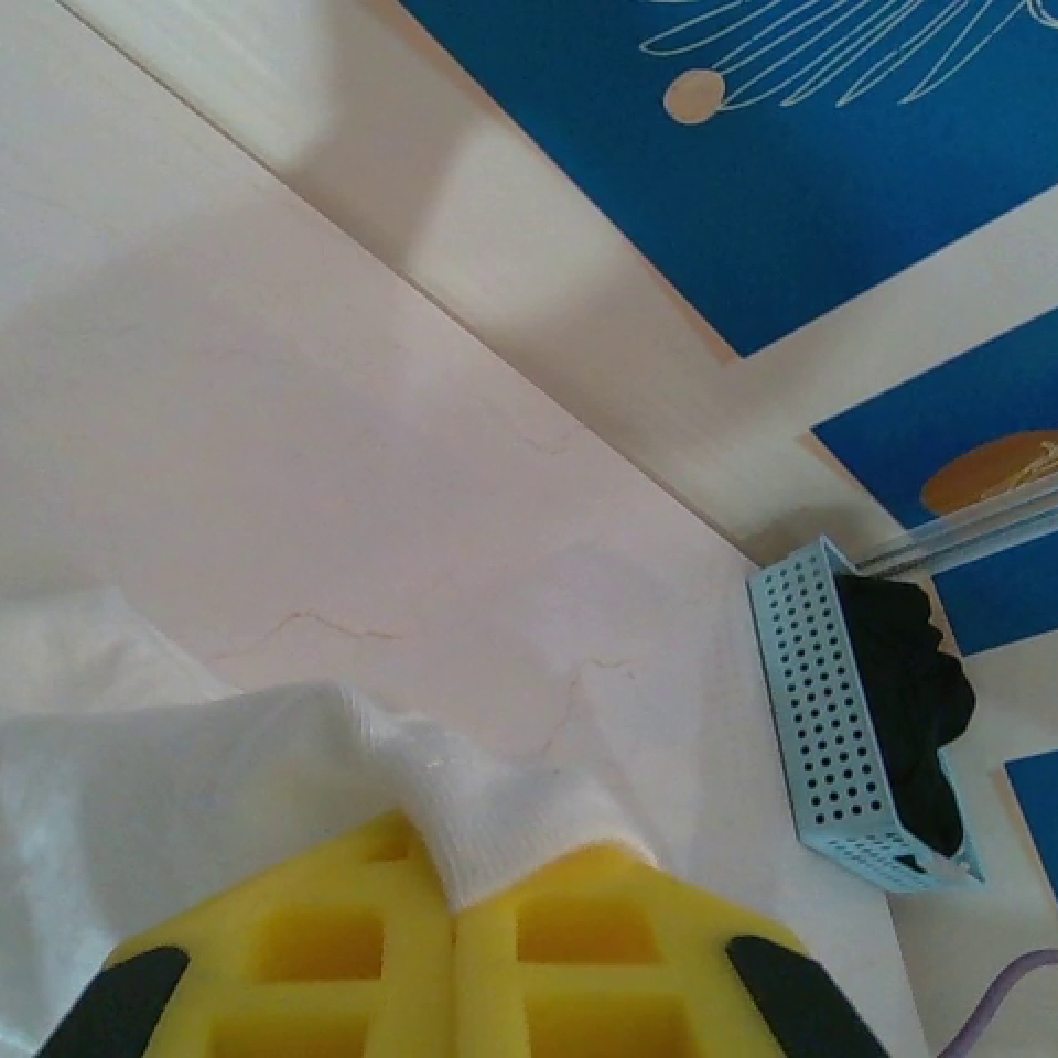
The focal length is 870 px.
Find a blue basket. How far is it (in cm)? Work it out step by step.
Pixel: (836, 783)
Edges: (766, 568), (908, 891)
Size in pixels = √((908 - 766)² + (891 - 568)²) = 353 px
True size ≈ 30.7 cm
Depth = focal length × true size / size in pixels = 870 × 30.7 / 353 = 75.7 cm
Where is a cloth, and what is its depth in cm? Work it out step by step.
Pixel: (920, 695)
Edges: (888, 582), (960, 843)
Size in pixels = √((960 - 888)² + (843 - 582)²) = 271 px
True size ≈ 24.7 cm
Depth = focal length × true size / size in pixels = 870 × 24.7 / 271 = 79.3 cm
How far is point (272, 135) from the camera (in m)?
0.522
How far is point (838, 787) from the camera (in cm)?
69.7
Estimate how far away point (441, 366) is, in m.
0.591
